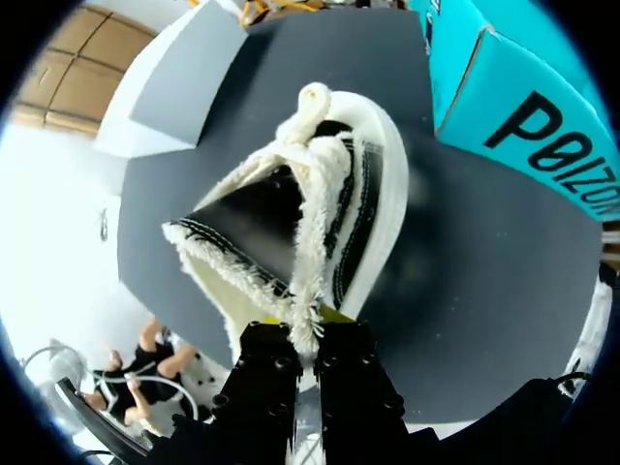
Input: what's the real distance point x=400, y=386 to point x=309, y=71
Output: About 433mm.
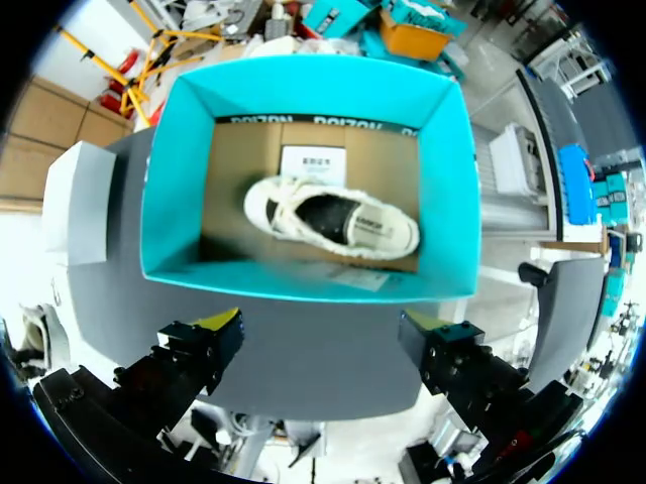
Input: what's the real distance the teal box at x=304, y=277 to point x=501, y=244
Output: About 453mm.
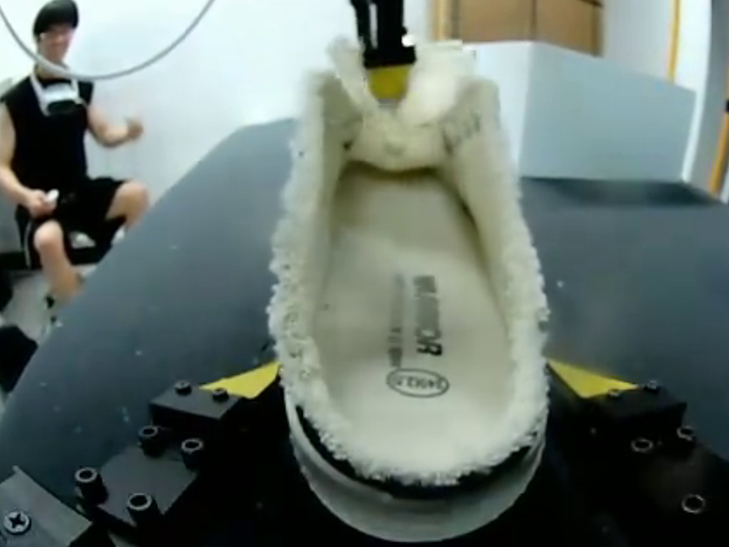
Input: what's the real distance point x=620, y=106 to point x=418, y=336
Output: About 389mm.
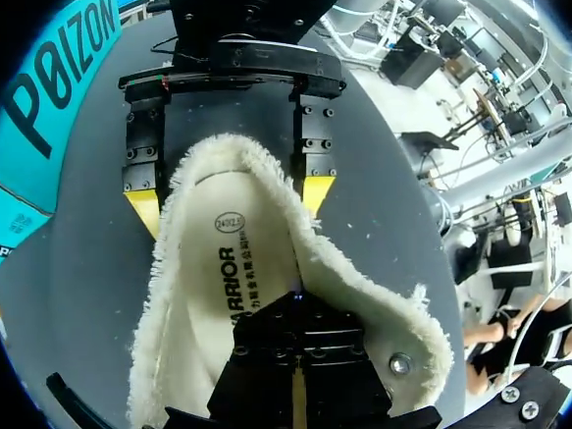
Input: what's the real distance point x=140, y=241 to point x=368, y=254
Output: About 174mm.
